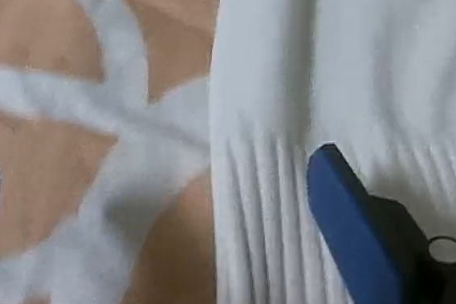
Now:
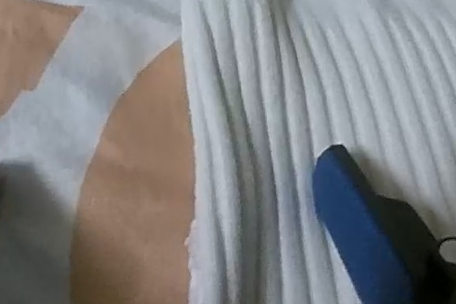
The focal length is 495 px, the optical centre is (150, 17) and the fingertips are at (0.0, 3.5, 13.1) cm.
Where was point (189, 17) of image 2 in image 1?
[217, 155]
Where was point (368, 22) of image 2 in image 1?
[381, 156]
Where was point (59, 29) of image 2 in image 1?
[96, 157]
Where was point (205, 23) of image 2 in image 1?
[232, 165]
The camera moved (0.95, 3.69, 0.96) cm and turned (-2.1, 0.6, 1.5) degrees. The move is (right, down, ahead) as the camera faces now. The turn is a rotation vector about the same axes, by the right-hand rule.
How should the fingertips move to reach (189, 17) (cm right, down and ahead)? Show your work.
Match in image 1: (217, 155)
Lens distortion: small
With the camera's turn undone = (217, 155) rotated by (2.1, -0.6, -1.5) degrees = (214, 134)
Parallax in y = 134 - 17 = 117 px
Pixels from centre = 134 - 17 = 117 px
Depth = (focal length · move down - pixels from centre · move ahead) / parallax = (495 · 3.69 - 117 · 0.96) / 117 = (1826.55 - 112.32) / 117 = 1714.23 / 117 = 14.7 cm
Right of the camera = (x - centre x) · depth / focal length = (189 - 150) · 14.7 / 495 = 1.2 cm
Down from the camera = (y - centre y) · depth / focal length = (17 - 17) · 14.7 / 495 = 0.0 cm
Offset = (right, down, depth) - fingertips = (1.2, 0.0, 14.7) - (0.0, 3.5, 13.1) = (1.2, -3.5, 1.6) cm
Is that point where the fingertips would close? no
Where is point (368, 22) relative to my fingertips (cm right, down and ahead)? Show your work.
Match in image 1: (381, 156)
Lens distortion: too large to triangulate
Depth by eye ≈ 14.6 cm
Right of the camera ≈ 6.9 cm
Down from the camera ≈ 0.1 cm
Offset = (right, down, depth) - fingertips = (6.9, 0.1, 14.6) - (0.0, 3.5, 13.1) = (6.9, -3.4, 1.5) cm
Is that point where the fingertips would close? no
